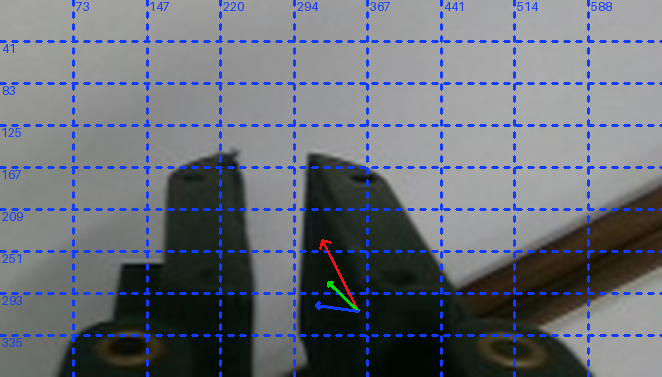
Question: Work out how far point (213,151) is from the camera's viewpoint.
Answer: Around 0.144 m.

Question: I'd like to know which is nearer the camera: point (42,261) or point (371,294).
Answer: Point (371,294) is nearer.

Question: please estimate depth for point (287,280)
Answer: 0.123 m, roughly.

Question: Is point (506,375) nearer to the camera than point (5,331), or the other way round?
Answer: Point (506,375), I think.

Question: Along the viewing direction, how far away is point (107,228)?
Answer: Point (107,228) sits about 0.136 m away.

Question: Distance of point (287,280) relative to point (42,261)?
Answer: Close to 0.044 m.

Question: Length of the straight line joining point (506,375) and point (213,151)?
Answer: 0.084 m or so.

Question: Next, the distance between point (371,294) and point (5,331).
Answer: About 0.077 m.

